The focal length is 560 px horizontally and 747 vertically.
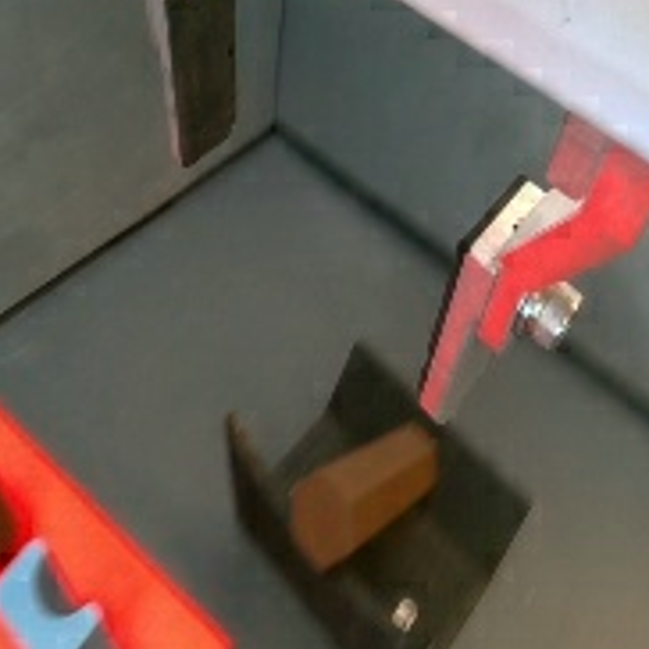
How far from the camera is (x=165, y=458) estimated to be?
13.30 inches

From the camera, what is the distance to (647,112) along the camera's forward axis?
6.8 cm

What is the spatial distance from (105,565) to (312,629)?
11.0 cm

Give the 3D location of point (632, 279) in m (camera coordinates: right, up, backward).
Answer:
(0.199, 0.021, -0.380)

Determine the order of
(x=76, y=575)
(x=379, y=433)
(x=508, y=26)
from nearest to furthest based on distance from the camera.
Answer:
(x=508, y=26), (x=76, y=575), (x=379, y=433)

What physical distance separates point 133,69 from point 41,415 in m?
0.22

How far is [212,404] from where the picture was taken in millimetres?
361

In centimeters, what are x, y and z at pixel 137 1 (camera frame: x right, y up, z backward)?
(-15.2, 19.6, -44.7)

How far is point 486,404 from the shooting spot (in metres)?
0.37

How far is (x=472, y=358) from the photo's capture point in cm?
11.5

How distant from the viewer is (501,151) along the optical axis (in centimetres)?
42.6

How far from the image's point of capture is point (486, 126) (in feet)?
1.42

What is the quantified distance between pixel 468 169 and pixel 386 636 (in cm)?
28.7

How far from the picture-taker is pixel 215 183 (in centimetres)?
48.5

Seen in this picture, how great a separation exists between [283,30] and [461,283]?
1.542 ft

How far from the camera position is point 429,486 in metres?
0.31

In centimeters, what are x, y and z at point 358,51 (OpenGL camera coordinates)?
(2.8, 17.4, -48.7)

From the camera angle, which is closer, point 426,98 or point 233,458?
point 233,458

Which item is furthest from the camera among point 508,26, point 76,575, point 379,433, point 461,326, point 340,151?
point 340,151

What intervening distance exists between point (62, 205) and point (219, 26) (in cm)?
33.7

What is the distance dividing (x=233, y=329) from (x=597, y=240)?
0.33m

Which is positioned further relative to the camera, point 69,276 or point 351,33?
point 351,33

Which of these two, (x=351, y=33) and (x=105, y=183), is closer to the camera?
(x=105, y=183)
